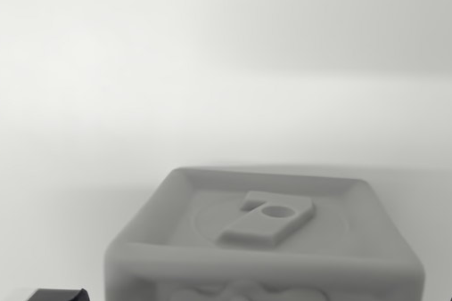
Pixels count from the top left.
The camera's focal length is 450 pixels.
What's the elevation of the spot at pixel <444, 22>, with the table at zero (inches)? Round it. 0 inches
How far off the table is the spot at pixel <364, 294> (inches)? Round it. 2 inches
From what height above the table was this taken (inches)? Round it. 5 inches
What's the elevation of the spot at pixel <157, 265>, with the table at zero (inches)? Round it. 2 inches
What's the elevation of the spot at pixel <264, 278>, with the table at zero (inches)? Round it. 2 inches
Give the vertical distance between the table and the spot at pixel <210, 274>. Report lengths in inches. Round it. 2 inches
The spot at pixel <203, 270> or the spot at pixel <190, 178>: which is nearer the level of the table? the spot at pixel <190, 178>
